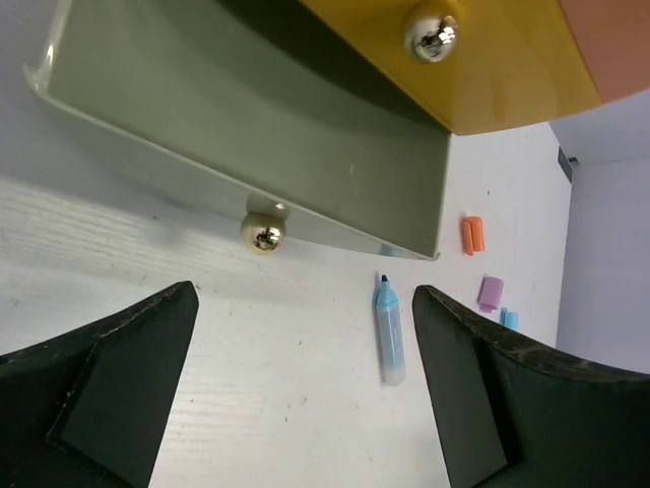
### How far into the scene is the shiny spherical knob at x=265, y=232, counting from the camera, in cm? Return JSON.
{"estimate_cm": 19.3}

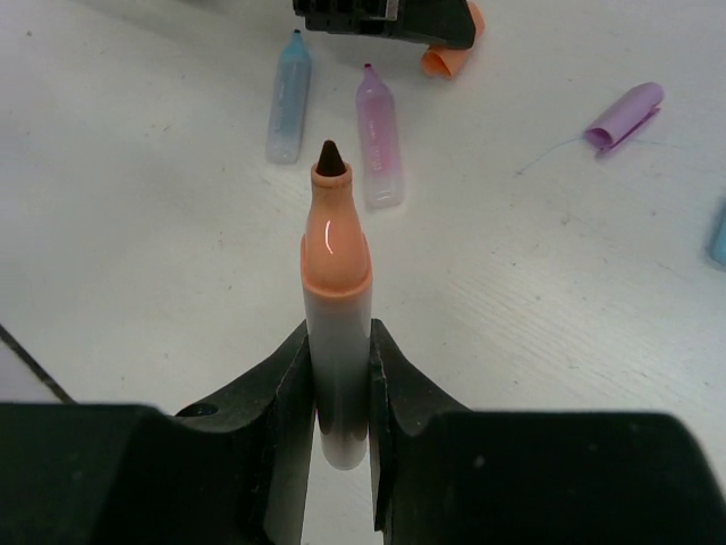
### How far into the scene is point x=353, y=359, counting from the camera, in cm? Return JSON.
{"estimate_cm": 10.7}

